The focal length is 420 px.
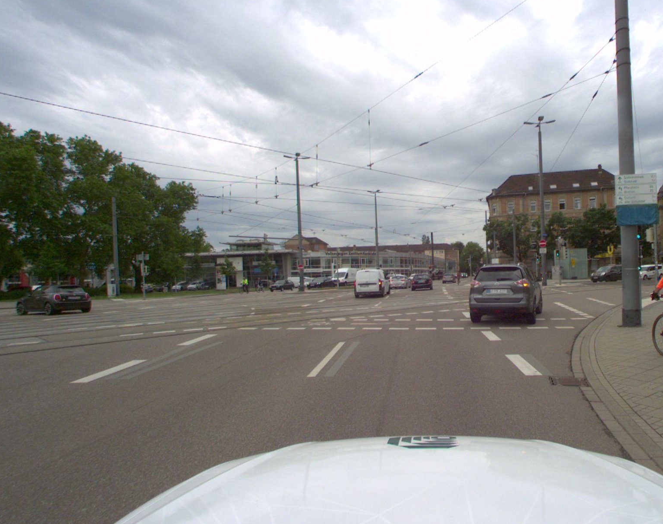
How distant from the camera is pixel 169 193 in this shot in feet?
231

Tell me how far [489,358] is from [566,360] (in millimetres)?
1258

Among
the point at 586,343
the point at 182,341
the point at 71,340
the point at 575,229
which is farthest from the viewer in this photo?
the point at 575,229

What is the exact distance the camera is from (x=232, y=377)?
6546mm

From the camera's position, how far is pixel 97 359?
835 cm

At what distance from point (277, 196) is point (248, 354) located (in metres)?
15.4

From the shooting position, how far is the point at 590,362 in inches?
237

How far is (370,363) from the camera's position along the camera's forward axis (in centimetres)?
691

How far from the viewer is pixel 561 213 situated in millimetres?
61463

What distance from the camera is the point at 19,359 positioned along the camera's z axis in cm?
887

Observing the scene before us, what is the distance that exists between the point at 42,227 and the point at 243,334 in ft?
168

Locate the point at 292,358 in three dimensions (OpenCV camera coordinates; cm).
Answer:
(-61, 170, 774)

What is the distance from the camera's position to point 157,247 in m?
64.1

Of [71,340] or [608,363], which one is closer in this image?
[608,363]

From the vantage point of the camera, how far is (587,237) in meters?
59.6

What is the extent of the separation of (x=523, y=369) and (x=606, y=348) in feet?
7.93

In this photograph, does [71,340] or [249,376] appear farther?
[71,340]

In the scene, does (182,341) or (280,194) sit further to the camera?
(280,194)

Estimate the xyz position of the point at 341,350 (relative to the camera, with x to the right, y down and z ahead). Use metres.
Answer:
(0.26, 1.71, 8.28)

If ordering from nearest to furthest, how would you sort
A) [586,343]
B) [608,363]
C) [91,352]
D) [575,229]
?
[608,363], [586,343], [91,352], [575,229]

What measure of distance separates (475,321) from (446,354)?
3995 millimetres

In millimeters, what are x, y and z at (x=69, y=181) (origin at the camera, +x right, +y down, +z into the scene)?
(-28497, -8913, 55103)

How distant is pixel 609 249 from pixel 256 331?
222ft
